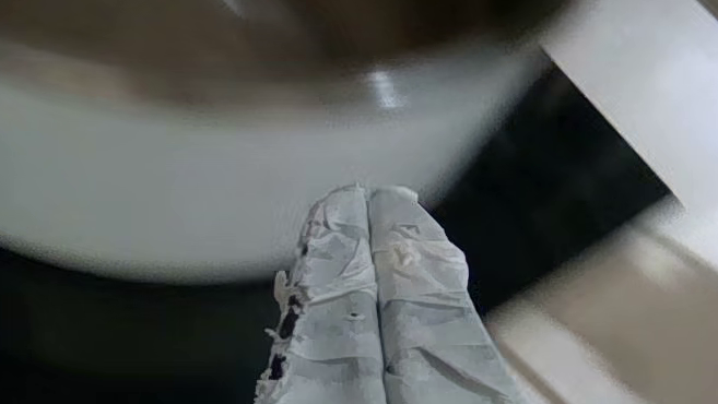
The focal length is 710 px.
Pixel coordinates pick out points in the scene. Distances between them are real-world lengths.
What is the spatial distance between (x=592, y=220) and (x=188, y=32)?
0.226 meters

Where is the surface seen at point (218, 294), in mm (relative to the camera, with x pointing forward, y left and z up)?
(285, 57, -38)

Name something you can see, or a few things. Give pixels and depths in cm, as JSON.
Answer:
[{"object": "pot", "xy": [66, 168], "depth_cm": 19.4}]

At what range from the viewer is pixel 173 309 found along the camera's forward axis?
0.905 ft

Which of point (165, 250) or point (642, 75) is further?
point (642, 75)

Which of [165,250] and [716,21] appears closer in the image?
[165,250]

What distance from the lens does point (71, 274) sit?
0.272m

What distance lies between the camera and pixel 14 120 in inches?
6.97

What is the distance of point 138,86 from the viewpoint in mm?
173

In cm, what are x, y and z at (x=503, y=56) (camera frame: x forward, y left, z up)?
(22.7, -4.4, 4.5)

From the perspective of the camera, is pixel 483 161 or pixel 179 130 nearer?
pixel 179 130

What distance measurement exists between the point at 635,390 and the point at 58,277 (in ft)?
0.855

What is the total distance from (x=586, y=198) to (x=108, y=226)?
257mm

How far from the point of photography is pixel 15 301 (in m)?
0.260

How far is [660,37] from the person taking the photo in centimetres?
47.1

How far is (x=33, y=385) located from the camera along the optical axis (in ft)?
0.802

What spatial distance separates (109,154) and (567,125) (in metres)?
0.284

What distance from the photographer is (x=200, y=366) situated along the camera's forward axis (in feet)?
0.876
